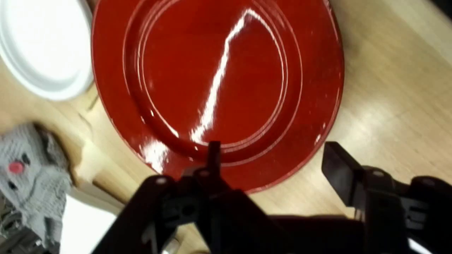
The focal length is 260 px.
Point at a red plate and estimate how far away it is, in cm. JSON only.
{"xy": [219, 70], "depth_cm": 26.5}
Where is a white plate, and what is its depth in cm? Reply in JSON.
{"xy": [44, 25], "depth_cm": 31.0}
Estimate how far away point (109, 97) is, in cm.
30.0
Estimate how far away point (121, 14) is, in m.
0.263
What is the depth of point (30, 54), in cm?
33.3
